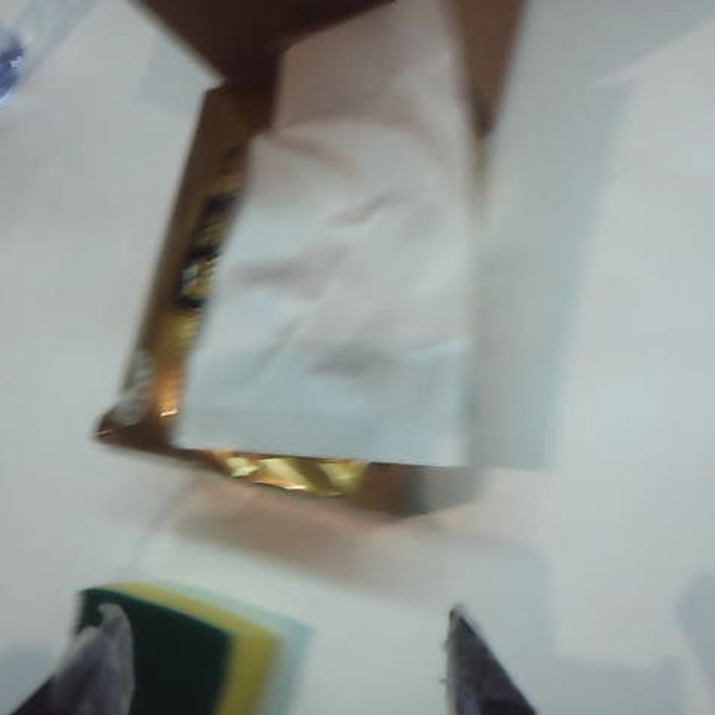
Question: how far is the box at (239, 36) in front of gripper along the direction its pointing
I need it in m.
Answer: ~0.187 m.

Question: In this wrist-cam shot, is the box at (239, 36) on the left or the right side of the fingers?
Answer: Left.

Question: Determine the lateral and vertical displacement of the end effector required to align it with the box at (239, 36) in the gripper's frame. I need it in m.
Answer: Left: 0.034 m, up: 0.054 m.

